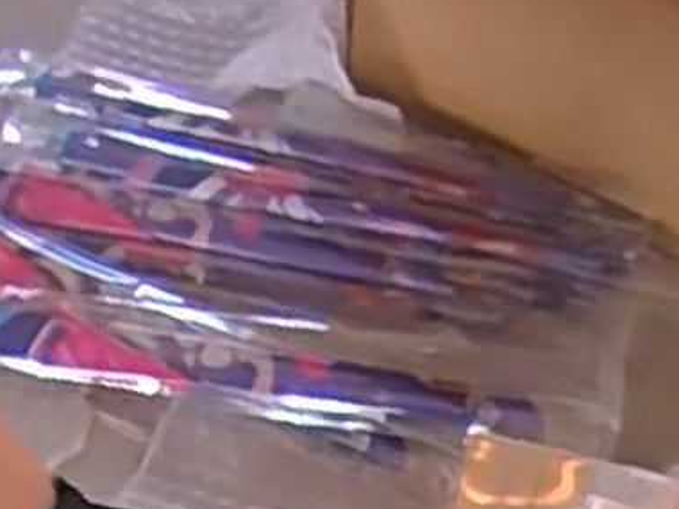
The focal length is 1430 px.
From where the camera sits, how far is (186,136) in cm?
130.4

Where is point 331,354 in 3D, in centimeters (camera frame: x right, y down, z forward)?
(-0.6, 8.0, 115.6)

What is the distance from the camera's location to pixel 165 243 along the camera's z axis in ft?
4.048

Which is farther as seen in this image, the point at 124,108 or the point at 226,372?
the point at 124,108

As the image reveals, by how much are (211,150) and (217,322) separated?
17.8cm

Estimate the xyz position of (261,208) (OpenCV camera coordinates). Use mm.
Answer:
(-68, -40, 1244)

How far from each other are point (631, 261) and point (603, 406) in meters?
0.170

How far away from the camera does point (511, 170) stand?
4.178ft

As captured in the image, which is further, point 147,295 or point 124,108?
point 124,108

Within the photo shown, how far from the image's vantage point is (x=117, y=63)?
55.60 inches

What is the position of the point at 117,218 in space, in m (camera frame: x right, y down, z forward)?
(-0.195, -0.031, 1.254)

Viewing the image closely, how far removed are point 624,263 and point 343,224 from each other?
244 mm

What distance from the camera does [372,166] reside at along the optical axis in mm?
1266

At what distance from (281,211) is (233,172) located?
66mm

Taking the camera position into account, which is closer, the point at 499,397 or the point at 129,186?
the point at 499,397

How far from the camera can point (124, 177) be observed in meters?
1.272

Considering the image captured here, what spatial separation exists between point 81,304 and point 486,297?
341mm

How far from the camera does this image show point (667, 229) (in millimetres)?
1254

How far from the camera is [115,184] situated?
1270mm

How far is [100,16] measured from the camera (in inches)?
57.63

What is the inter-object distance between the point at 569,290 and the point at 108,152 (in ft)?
1.419
